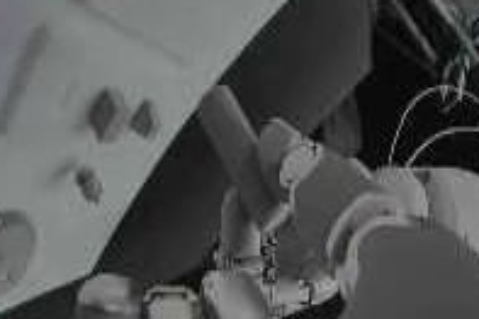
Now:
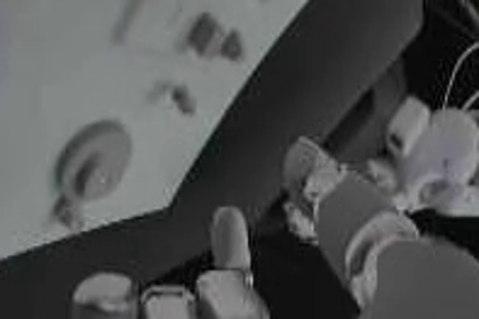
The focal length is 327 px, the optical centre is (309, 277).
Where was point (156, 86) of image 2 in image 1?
[55, 171]
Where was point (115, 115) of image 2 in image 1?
[12, 206]
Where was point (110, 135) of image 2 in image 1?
[8, 228]
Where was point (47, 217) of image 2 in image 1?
out of view
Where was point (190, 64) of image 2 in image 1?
[93, 145]
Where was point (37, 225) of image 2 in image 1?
out of view
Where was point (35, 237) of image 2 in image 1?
out of view
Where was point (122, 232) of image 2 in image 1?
[43, 303]
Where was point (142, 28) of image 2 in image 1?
[28, 115]
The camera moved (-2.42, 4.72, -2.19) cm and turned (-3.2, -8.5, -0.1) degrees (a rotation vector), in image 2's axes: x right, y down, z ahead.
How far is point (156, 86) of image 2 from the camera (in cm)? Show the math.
Same point in image 1: (55, 171)
Lens distortion: too large to triangulate
Estimated depth ≈ 21.3 cm
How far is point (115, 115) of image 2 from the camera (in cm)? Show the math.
Same point in image 1: (12, 206)
Lens distortion: too large to triangulate
Estimated depth ≈ 19.9 cm
